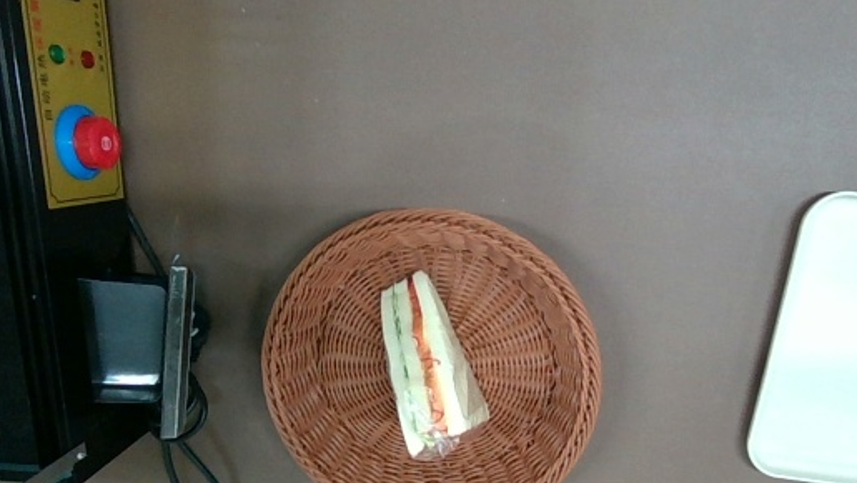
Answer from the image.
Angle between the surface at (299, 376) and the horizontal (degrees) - 57 deg
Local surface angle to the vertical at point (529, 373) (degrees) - 87 deg
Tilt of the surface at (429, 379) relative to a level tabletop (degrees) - 43 deg
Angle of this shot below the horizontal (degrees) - 78 deg
